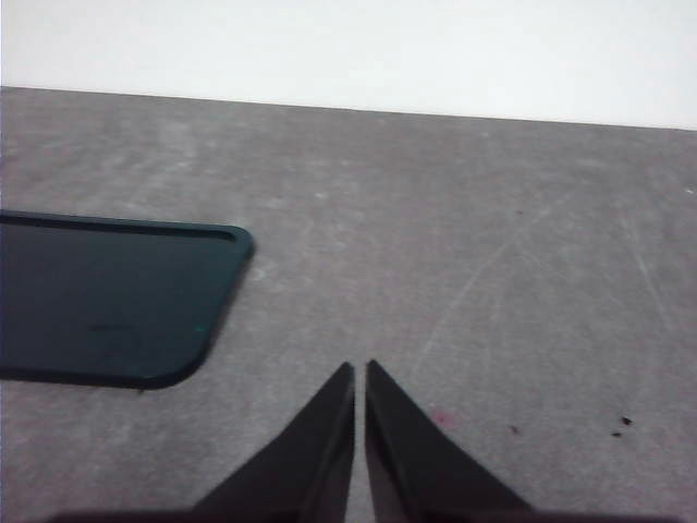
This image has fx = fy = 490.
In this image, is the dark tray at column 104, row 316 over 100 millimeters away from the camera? yes
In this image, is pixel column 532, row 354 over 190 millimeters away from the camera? yes
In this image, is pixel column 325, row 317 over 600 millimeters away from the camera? no
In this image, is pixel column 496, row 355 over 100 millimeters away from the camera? yes
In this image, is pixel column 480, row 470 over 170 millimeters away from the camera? no
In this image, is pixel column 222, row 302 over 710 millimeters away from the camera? no
